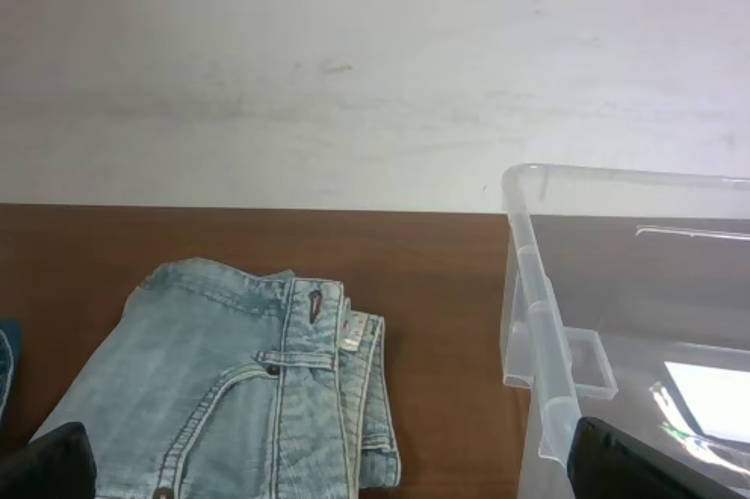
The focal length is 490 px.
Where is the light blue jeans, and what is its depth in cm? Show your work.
Location: (232, 410)
Edges: (61, 401), (386, 401)
Apparent size = 386 - 61 = 325 px
Physical size ≈ 19.7 cm
Distance from the camera = focal length * physical size / apparent size = 490 * 19.7 / 325 = 29.7 cm
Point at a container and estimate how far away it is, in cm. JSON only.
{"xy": [661, 300], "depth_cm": 38.2}
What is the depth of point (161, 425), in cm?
27.6
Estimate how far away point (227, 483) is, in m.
0.241
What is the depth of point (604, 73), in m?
0.535
